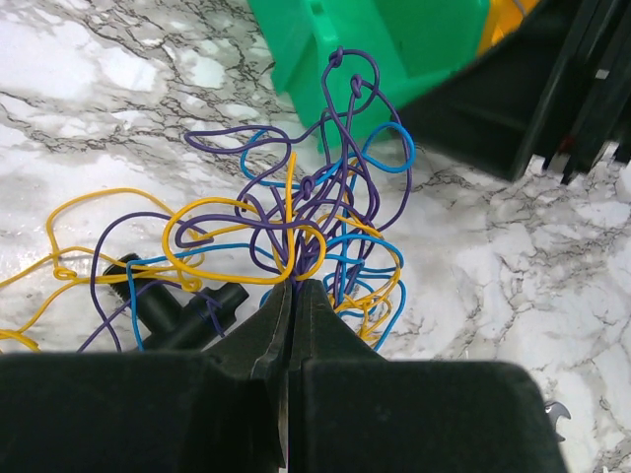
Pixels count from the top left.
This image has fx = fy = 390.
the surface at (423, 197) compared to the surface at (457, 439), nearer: surface at (457, 439)
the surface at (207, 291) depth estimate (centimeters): 20.6
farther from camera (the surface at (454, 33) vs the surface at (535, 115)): surface at (454, 33)
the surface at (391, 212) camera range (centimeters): 27.6
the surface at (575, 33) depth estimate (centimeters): 14.3
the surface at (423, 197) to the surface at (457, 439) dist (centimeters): 27.2
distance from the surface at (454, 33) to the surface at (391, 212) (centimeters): 12.3
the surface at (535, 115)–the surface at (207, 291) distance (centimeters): 17.5
